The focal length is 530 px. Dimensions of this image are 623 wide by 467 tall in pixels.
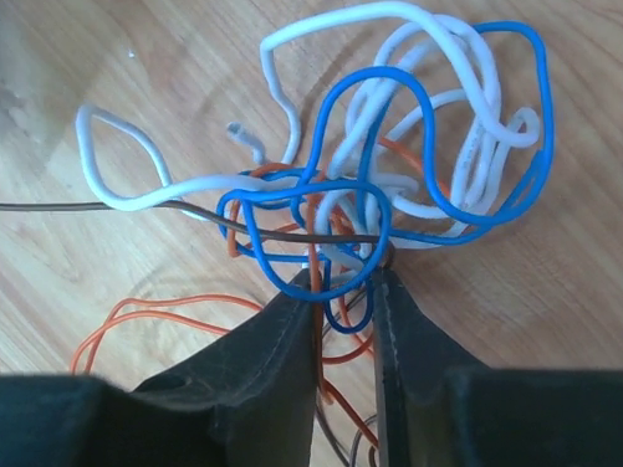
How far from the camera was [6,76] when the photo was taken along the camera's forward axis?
189 mm

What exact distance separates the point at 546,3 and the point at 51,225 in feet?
0.604

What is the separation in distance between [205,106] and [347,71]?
0.046 metres

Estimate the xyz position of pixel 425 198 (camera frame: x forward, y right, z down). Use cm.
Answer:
(13.4, 2.9, -0.9)

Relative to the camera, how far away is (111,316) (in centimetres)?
21.5

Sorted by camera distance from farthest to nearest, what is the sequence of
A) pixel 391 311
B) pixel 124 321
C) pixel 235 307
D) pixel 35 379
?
1. pixel 124 321
2. pixel 235 307
3. pixel 391 311
4. pixel 35 379

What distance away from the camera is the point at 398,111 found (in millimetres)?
129

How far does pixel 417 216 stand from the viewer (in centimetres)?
12.7

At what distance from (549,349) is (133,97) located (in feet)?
0.460

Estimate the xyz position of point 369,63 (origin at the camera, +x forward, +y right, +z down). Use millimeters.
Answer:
(129, 15, -42)

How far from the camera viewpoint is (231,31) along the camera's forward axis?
0.468 ft

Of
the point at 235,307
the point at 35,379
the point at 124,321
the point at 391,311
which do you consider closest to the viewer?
the point at 35,379

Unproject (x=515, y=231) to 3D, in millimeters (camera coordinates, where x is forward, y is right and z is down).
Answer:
(128, 51, 0)

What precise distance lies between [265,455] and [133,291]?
0.143m

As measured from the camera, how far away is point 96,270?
208mm

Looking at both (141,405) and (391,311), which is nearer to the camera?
(141,405)

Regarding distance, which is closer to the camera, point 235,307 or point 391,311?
point 391,311

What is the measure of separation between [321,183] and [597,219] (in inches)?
2.55

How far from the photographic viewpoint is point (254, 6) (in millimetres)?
137

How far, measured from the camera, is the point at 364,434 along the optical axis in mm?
178

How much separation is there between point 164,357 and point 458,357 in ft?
0.498

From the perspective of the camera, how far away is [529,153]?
0.392ft
